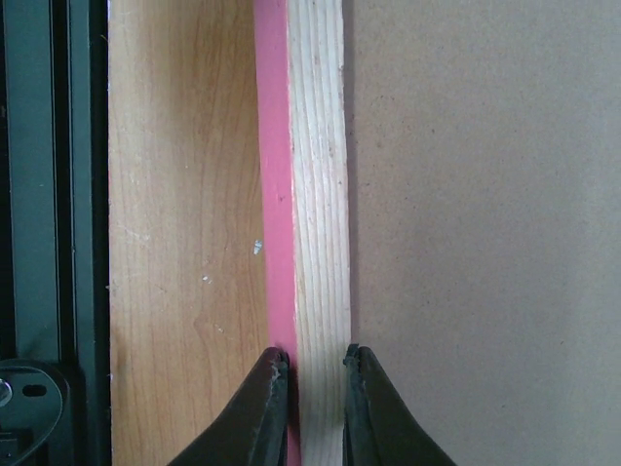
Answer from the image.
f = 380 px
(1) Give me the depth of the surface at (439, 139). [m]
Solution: 0.206 m.
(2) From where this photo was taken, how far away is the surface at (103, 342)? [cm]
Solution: 20.6 cm.
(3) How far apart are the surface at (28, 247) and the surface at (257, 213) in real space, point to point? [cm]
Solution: 11.8 cm.
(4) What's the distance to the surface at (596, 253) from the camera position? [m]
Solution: 0.231 m.
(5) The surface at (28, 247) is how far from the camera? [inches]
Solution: 7.6 in.
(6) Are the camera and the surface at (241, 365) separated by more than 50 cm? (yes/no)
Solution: No.
